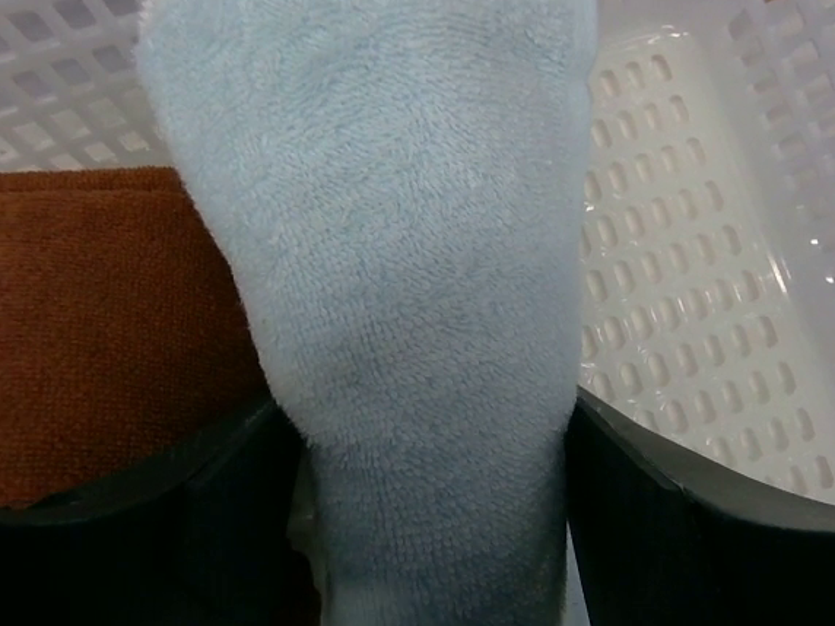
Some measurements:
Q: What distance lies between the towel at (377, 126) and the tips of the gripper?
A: About 7.3 centimeters.
